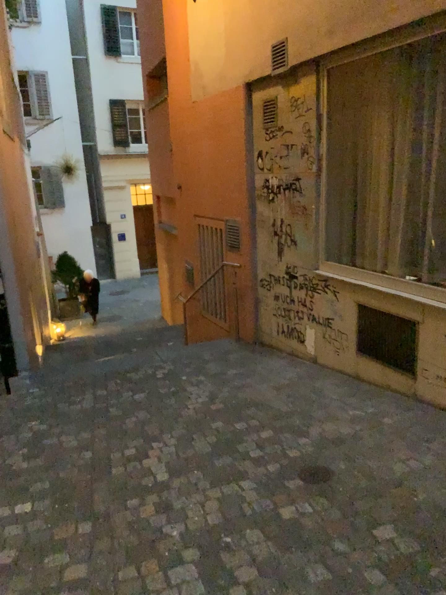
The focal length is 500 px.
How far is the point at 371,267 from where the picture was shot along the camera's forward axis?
393 cm

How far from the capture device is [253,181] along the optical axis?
16.0 ft

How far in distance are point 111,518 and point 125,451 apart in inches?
27.4

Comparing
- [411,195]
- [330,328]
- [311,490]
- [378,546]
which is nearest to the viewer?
[378,546]

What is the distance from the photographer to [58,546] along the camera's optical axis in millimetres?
2170

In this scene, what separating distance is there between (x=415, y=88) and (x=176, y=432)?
2.79m

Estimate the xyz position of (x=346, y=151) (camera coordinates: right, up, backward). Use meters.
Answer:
(1.00, 1.13, -4.00)

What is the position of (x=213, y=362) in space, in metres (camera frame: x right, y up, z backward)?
(-0.08, -0.68, -4.72)

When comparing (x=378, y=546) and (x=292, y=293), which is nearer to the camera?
(x=378, y=546)

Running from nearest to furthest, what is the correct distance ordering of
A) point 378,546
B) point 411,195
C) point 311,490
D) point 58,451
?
point 378,546, point 311,490, point 58,451, point 411,195

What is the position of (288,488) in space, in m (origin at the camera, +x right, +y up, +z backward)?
(0.33, -0.97, -2.44)

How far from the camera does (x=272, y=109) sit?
4426mm

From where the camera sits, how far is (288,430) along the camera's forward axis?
10.2 feet

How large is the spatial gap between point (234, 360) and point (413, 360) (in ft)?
6.12

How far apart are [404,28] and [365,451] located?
2520 millimetres

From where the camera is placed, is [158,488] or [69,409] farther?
[69,409]

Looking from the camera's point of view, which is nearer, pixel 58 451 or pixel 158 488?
pixel 158 488

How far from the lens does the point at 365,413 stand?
3207 millimetres

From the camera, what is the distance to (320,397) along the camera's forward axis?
3588 mm

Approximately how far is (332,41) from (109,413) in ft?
10.2

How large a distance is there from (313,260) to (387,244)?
0.71m

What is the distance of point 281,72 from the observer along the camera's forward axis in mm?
4141

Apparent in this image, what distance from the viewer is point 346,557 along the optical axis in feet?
6.31
